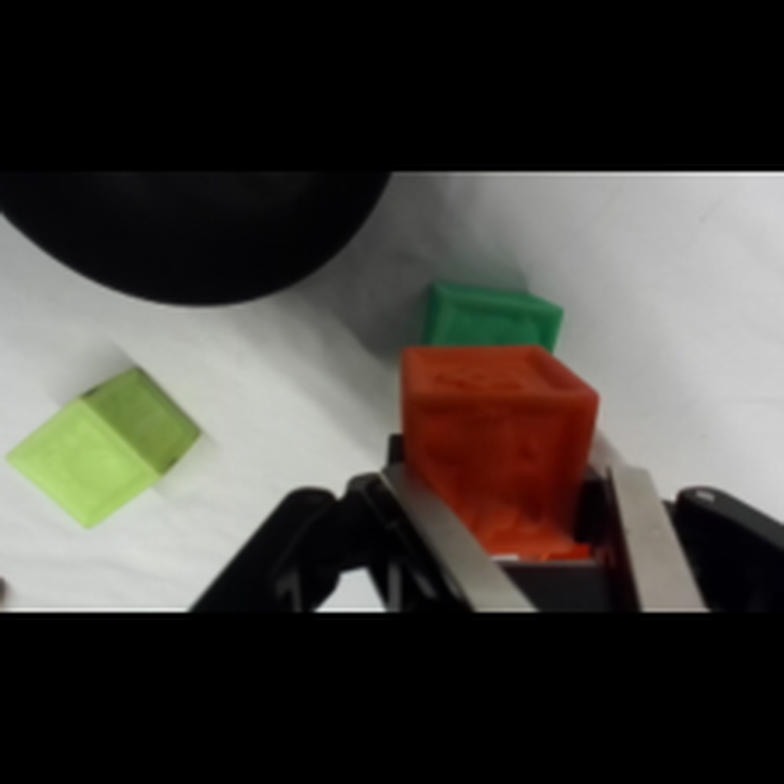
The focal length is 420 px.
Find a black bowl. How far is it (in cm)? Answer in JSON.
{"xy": [194, 229], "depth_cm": 21.4}
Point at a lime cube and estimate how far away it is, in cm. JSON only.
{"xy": [106, 449], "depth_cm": 21.0}
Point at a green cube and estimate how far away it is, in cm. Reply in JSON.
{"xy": [491, 320], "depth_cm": 18.6}
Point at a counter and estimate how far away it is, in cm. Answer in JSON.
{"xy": [666, 264], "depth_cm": 23.1}
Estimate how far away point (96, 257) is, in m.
0.174
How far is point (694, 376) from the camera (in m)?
0.252
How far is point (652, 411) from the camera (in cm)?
25.8
